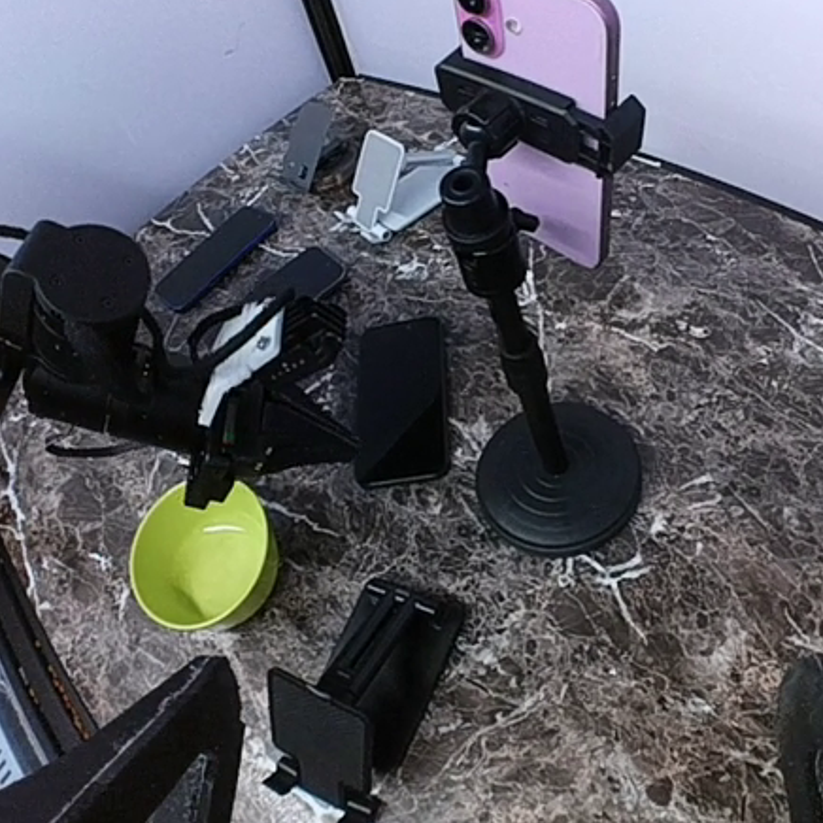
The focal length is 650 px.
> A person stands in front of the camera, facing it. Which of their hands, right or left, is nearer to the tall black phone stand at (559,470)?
left
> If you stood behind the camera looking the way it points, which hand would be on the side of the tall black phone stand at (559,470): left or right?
right
